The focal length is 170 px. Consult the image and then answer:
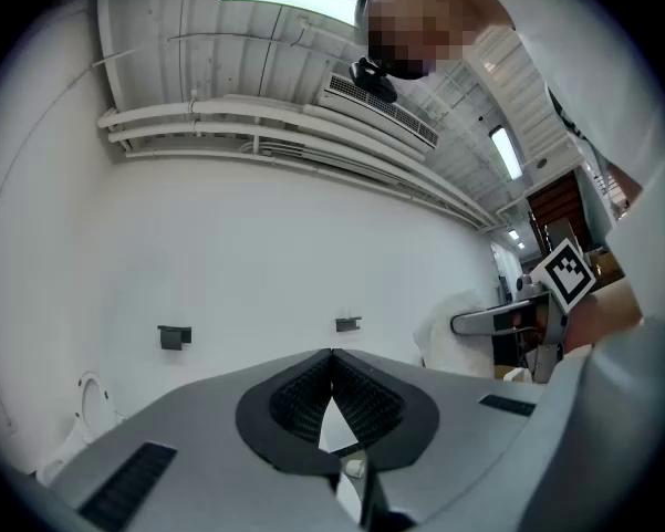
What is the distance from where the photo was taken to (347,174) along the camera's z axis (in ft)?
6.01

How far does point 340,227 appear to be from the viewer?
5.361 feet

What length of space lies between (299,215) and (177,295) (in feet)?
3.89

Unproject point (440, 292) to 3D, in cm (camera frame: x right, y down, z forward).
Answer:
(146.7, 35.2, 201.5)

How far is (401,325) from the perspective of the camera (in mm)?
1551

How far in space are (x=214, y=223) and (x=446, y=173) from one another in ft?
10.84

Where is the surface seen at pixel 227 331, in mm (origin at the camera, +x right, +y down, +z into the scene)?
(-703, 437, 955)

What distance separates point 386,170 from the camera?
5.787 ft

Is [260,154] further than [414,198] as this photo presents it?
No

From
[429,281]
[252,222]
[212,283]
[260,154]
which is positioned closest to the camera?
[212,283]

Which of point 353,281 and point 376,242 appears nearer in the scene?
point 353,281

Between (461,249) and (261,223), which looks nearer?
(261,223)

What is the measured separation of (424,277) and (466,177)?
7.008 ft

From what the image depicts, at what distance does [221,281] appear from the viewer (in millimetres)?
1045

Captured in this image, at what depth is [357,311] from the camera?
140.5cm

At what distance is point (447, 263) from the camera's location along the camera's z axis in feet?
7.61

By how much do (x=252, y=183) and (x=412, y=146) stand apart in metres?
1.79

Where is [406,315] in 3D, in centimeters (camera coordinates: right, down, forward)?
(78.0, 52.0, 162.5)

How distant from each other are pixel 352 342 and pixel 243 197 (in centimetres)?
157.2

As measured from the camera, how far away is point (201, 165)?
124.1 centimetres

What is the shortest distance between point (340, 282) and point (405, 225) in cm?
135.7

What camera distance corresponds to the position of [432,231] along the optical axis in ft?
7.90

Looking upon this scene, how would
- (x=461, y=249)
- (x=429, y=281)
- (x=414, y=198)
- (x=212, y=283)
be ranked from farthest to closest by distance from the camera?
(x=461, y=249) > (x=414, y=198) > (x=429, y=281) > (x=212, y=283)
